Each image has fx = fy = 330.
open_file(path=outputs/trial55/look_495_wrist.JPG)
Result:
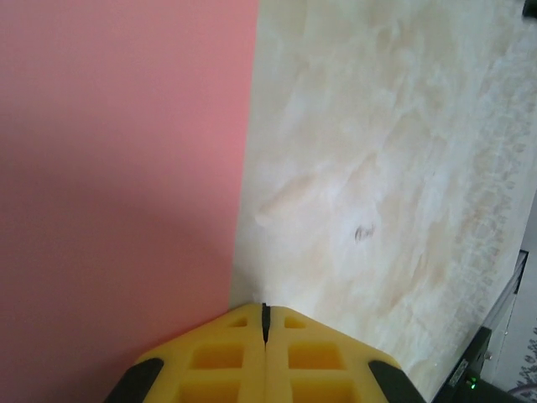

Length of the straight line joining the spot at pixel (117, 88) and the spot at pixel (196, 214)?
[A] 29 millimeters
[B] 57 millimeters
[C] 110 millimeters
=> [A] 29 millimeters
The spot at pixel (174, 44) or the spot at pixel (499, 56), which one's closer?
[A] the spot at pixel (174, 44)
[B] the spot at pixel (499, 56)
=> [A] the spot at pixel (174, 44)
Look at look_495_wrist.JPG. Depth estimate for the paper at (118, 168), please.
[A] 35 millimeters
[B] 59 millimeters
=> [B] 59 millimeters
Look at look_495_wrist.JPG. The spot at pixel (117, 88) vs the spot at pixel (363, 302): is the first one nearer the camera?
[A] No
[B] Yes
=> [B] Yes
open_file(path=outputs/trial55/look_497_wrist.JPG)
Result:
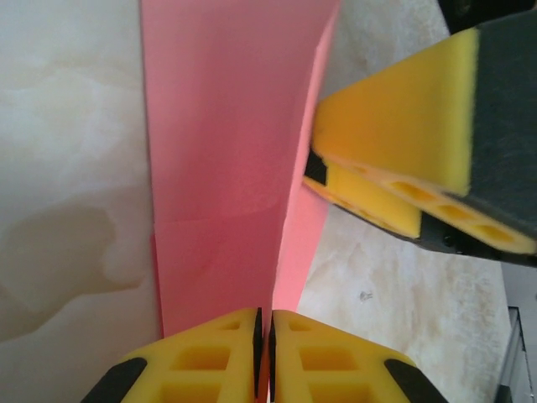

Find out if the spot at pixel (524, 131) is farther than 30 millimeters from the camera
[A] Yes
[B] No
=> [A] Yes
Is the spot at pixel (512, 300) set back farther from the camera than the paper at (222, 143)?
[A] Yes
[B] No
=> [A] Yes
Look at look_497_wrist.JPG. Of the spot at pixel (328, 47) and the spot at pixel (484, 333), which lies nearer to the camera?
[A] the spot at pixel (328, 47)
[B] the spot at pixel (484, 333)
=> [A] the spot at pixel (328, 47)
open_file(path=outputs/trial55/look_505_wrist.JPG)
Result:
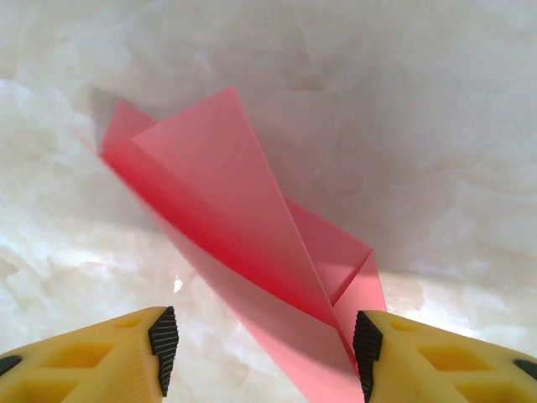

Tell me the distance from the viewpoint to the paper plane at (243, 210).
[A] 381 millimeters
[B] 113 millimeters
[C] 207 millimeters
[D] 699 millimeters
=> [B] 113 millimeters
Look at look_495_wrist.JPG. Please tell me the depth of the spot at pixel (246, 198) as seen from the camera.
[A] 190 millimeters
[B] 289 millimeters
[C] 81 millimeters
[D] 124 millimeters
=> [C] 81 millimeters
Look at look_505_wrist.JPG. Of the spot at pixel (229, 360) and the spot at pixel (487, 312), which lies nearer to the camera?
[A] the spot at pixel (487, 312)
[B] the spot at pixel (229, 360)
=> [A] the spot at pixel (487, 312)
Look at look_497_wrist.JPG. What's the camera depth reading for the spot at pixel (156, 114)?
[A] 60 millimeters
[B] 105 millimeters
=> [B] 105 millimeters
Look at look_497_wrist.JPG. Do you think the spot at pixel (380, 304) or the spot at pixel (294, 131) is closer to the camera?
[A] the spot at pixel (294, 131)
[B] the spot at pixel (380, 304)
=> [A] the spot at pixel (294, 131)
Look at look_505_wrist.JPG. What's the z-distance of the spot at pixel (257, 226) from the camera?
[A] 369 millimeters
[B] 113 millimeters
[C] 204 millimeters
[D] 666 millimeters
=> [B] 113 millimeters
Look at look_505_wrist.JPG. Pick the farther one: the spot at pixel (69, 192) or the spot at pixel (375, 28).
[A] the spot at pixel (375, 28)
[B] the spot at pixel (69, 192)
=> [B] the spot at pixel (69, 192)
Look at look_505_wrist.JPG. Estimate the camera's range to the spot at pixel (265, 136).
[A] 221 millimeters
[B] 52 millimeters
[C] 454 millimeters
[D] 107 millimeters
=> [D] 107 millimeters
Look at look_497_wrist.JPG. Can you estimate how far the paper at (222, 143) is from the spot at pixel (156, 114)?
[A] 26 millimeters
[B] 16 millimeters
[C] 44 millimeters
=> [A] 26 millimeters
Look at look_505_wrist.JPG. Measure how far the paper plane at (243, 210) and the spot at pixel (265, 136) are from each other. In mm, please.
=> 26 millimeters.
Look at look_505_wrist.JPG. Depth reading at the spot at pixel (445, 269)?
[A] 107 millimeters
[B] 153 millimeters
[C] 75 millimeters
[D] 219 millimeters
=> [A] 107 millimeters
